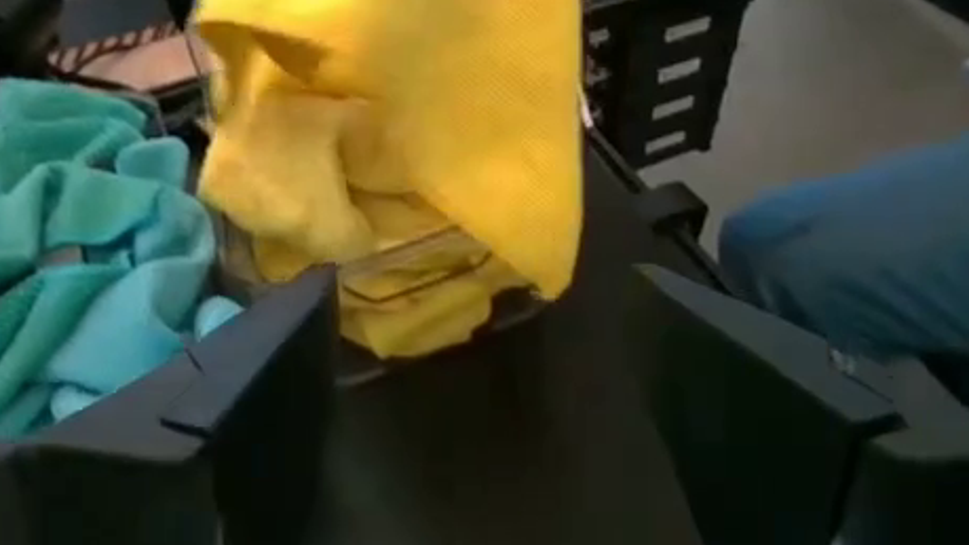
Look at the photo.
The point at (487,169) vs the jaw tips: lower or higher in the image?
In the image, the point at (487,169) appears higher than the jaw tips.
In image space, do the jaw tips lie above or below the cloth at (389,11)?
The jaw tips appear below the cloth at (389,11) in the image.
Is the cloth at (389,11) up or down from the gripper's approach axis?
Move up.
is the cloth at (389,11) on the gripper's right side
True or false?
False
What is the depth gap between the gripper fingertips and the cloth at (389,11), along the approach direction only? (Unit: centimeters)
19.9 cm along the approach axis.
